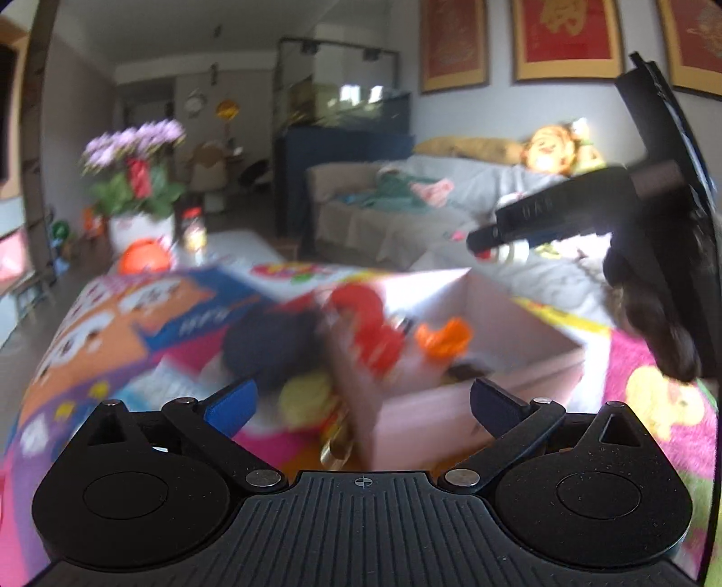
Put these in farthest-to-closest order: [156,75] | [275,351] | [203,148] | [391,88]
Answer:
[156,75]
[203,148]
[391,88]
[275,351]

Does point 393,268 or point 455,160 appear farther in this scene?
point 455,160

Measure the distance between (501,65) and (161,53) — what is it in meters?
4.762

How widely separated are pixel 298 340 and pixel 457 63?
88.86 inches

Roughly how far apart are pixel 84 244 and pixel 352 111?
3.109 metres

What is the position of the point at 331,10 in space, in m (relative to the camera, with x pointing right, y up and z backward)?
(-0.310, 2.955, -2.497)

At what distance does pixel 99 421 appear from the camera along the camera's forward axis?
0.070 meters

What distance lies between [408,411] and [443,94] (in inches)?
92.32

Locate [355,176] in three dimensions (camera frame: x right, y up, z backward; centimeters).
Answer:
(-3.9, 74.6, -196.7)

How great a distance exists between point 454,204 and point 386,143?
0.791 metres

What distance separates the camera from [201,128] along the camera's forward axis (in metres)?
4.339

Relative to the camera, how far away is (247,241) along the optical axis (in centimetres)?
119.0

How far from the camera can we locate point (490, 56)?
59.33 inches

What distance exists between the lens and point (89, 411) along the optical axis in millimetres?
211

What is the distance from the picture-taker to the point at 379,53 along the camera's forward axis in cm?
214.0

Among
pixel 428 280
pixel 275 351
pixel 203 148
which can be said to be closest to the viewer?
pixel 275 351

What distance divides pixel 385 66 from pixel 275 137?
1107mm

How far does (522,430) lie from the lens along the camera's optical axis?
7.7 cm

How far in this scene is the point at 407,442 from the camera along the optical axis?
7.69 inches

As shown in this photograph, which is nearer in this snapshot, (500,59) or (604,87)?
(604,87)

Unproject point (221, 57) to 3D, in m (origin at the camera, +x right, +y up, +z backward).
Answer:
(-2.134, 3.673, -3.828)

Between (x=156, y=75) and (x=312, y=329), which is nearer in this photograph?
(x=312, y=329)

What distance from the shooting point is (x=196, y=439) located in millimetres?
72
